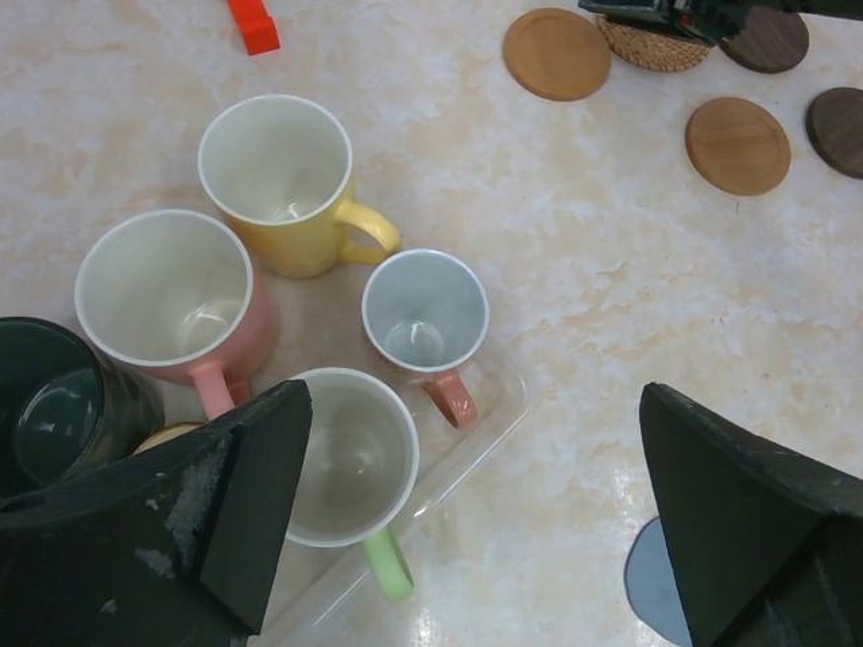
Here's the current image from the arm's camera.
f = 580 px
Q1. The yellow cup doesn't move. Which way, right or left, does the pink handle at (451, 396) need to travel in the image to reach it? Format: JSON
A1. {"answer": "left"}

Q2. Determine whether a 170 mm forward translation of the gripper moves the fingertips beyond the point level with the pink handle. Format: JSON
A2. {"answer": true}

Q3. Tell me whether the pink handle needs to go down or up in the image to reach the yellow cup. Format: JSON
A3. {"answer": "up"}

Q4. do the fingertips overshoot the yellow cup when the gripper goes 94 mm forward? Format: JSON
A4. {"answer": false}

